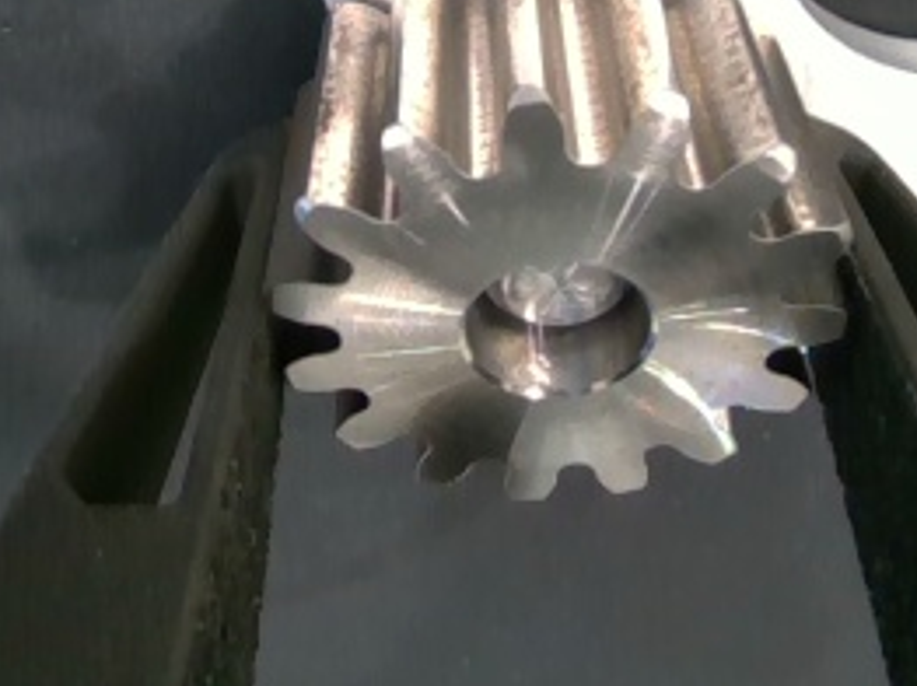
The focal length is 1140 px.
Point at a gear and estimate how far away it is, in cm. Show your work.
Location: (589, 239)
Edges: (314, 157), (837, 257)
Span in the image = sqrt((837 - 314)^2 + (257 - 157)^2) = 532 px
Actual span ≈ 4.4 cm
Distance = focal length * actual span / span in the image = 1140 * 4.4 / 532 = 9.4 cm
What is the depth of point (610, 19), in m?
0.10
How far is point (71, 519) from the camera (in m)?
0.07
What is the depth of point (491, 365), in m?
0.10
